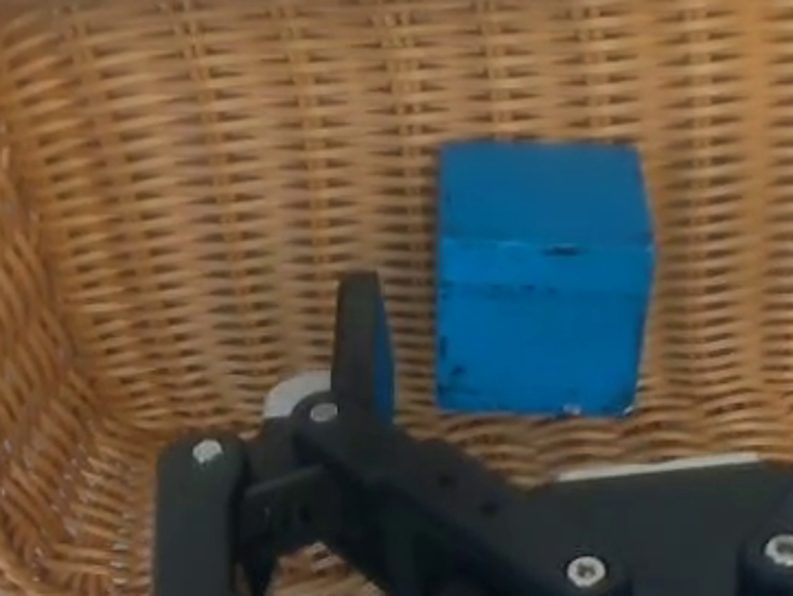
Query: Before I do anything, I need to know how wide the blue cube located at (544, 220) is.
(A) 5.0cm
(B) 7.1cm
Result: (A)
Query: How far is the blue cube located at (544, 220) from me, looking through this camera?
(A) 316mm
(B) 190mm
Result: (A)
